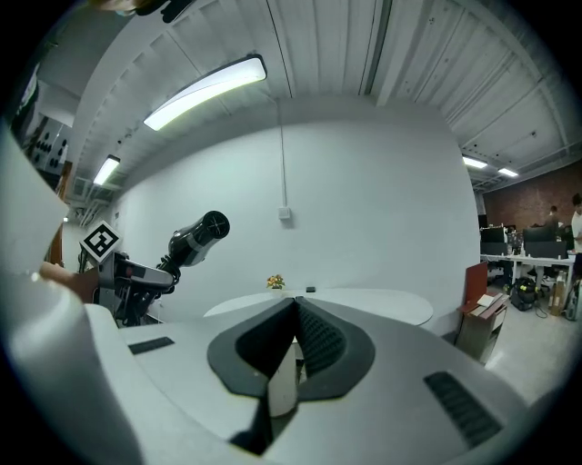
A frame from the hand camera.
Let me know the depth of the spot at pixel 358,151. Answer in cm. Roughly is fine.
That's 94 cm.
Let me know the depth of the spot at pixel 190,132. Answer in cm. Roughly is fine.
That's 128 cm.
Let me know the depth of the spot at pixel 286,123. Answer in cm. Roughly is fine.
That's 106 cm.
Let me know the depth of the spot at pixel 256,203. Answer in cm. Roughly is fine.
That's 105 cm.
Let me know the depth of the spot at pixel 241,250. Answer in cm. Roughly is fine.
That's 105 cm.
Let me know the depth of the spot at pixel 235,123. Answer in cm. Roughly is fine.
That's 115 cm.
